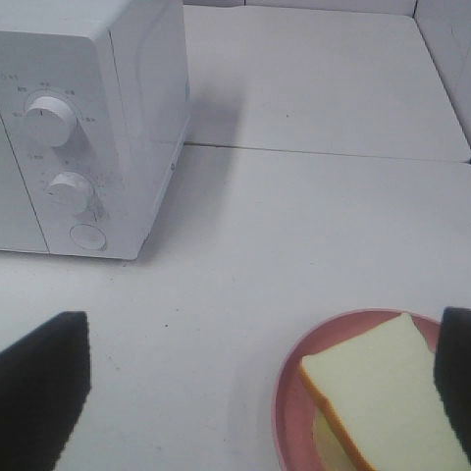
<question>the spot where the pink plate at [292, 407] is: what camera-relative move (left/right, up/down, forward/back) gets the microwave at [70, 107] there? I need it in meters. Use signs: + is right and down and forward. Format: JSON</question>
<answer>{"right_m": 0.178, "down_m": 0.244, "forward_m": 0.011}</answer>
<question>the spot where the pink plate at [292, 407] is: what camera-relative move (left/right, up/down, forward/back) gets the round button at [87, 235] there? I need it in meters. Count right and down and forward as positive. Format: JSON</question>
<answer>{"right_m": 0.200, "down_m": 0.138, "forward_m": -0.088}</answer>
